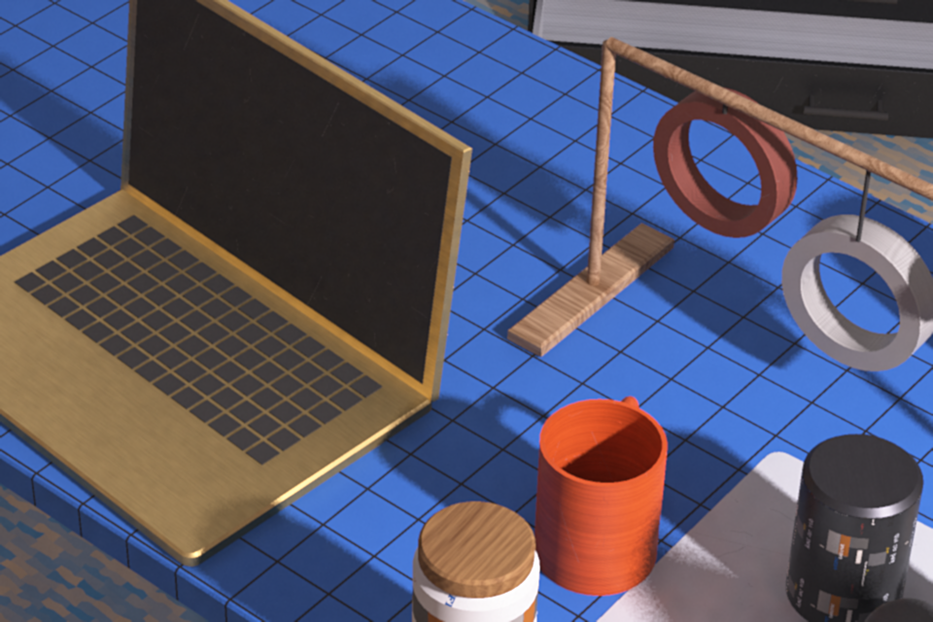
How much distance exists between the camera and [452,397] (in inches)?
71.46

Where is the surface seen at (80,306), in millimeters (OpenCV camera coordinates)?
(-273, -3, 1862)

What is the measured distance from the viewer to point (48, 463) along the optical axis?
1.757 m

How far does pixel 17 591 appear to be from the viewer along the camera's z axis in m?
2.844

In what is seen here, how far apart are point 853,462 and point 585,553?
177 mm

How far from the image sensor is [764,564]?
1.699m

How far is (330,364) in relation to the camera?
1.819m

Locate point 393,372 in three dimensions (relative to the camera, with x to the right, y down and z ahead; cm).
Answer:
(-5.0, 4.2, 181.3)

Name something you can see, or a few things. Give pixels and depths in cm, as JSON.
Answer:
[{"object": "mug", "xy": [594, 516], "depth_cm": 163.0}, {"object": "can", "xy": [852, 528], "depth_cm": 159.0}]

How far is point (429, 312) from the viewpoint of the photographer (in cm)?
176.2

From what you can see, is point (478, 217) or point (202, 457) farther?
point (478, 217)

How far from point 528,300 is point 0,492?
1.224m

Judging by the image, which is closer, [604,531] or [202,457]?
[604,531]

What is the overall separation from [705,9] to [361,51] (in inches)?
59.97

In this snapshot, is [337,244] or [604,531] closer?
[604,531]

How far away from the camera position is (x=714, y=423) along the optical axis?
5.910 ft

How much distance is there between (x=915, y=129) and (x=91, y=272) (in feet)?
6.007

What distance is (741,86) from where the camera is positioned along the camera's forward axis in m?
3.474
